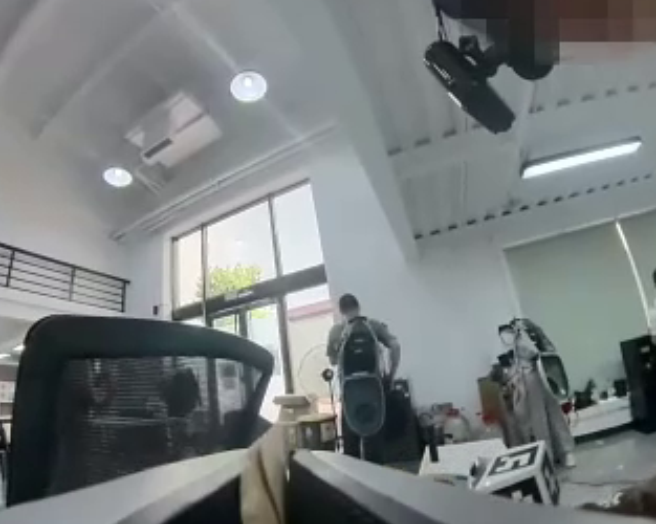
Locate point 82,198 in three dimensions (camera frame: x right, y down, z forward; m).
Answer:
(-4.600, -1.356, 4.954)

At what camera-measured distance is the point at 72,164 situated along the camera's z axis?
473.2 centimetres

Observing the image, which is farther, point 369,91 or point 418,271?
point 418,271

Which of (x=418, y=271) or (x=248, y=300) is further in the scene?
(x=248, y=300)

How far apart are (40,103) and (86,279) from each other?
313.6cm

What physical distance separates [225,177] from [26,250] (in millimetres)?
3544

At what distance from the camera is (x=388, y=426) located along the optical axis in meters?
3.099

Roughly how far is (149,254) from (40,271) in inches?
80.64

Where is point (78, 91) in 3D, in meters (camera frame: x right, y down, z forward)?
(-3.651, -2.762, 3.690)

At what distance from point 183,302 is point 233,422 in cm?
535.6

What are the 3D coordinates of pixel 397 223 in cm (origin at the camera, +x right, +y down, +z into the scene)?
(69.3, -39.1, 321.2)

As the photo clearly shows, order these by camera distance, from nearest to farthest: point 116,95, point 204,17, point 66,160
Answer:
point 204,17
point 116,95
point 66,160

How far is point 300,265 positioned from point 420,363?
220.3 cm

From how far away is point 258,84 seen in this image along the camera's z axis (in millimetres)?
3925

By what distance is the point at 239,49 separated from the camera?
3723 mm

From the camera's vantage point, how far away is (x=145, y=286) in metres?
5.349

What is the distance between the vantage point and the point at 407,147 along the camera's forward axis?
251.3cm

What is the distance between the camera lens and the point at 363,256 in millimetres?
4380

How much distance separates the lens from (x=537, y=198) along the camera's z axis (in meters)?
3.670

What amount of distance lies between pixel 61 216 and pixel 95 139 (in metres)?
1.522

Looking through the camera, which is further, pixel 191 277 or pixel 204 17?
pixel 191 277

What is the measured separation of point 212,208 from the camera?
549.9 cm

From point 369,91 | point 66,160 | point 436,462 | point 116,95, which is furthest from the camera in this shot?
point 66,160
